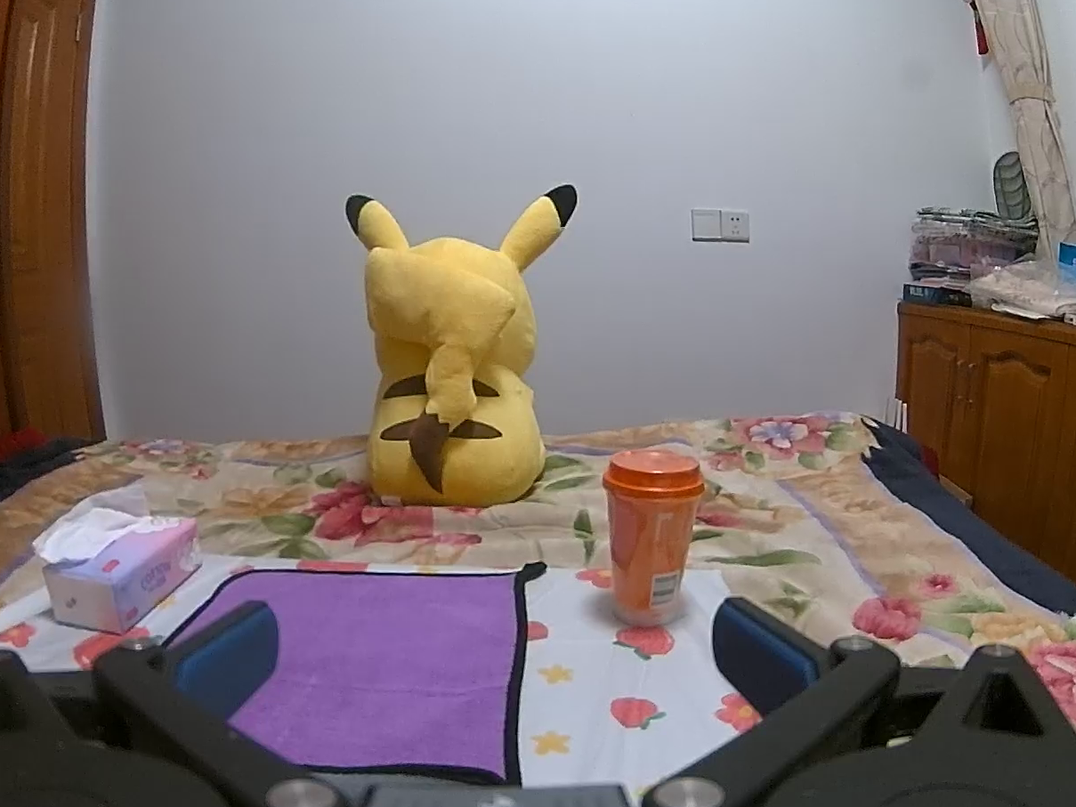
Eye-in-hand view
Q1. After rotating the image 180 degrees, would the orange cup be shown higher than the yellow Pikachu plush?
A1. yes

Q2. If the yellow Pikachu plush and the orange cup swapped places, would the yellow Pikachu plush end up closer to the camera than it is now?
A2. yes

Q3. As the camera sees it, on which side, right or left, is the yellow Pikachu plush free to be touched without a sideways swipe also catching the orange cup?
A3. left

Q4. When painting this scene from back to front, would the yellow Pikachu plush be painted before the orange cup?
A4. yes

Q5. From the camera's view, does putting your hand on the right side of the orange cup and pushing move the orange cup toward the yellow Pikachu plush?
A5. yes

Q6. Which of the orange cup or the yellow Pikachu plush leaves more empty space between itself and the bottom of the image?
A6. the yellow Pikachu plush

